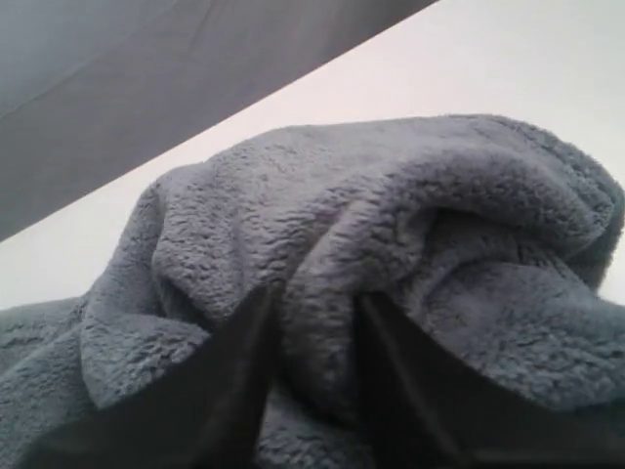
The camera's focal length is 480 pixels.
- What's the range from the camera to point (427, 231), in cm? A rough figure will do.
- It's 11 cm away.
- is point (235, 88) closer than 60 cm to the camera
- no
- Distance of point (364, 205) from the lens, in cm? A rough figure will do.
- 11 cm.
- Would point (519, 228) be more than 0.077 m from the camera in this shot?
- yes
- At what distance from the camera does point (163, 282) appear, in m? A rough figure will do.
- I'd say 0.13 m.
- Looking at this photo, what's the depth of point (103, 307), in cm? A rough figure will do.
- I'd estimate 14 cm.
